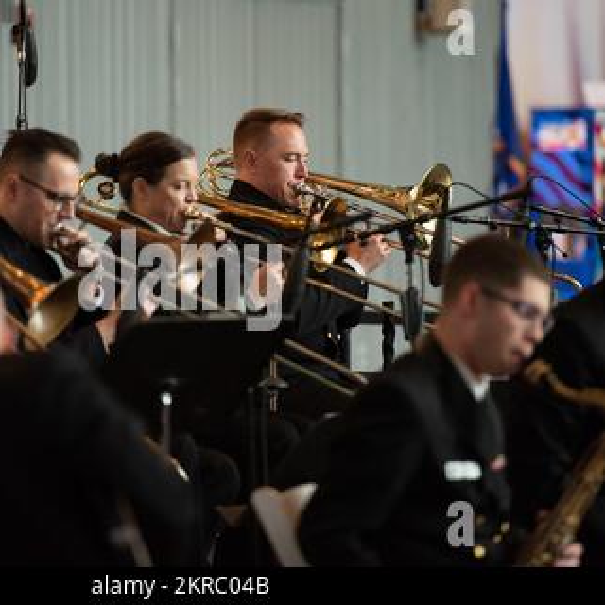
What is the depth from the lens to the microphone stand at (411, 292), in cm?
907.8
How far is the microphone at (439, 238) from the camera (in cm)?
993.7
